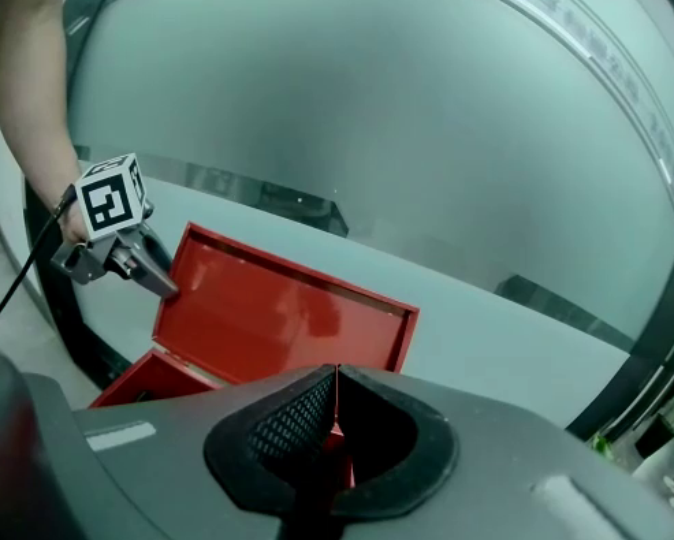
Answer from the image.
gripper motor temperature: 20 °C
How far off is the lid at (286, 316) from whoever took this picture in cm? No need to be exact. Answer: 27 cm
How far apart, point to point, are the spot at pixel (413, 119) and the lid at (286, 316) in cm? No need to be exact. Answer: 31 cm
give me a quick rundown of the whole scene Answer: A red box sits open on a pale surface, seen from behind a dark gripper at the bottom of the frame. On the left, a person's arm reaches in with a grey hand-held gripper that has a marker cube on it, touching the edge of the red lid. The view is strongly curved, like a fisheye lens.
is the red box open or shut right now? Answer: It's open, with its lid swung up.
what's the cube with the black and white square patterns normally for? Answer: It's a fiducial marker cube, used so cameras can track the position and orientation of whatever it's mounted on.
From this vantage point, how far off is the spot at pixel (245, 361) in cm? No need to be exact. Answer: 26 cm
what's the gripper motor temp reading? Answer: 20 °C
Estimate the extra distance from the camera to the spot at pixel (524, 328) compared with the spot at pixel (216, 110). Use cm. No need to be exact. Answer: 8 cm
